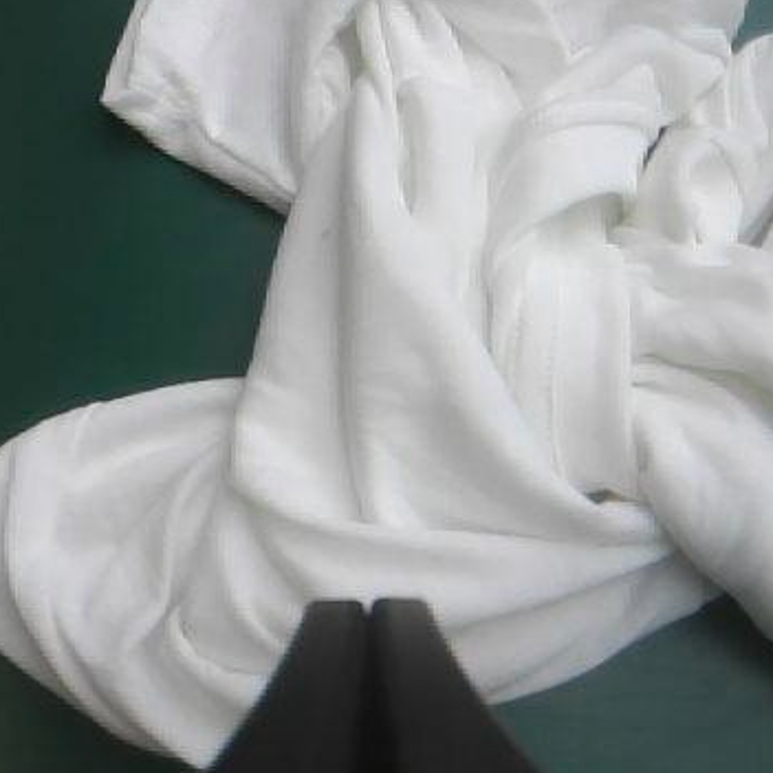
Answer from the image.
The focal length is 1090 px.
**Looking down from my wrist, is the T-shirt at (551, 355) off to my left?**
No.

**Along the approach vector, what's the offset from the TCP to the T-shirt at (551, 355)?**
The T-shirt at (551, 355) is 12.4 cm ahead.

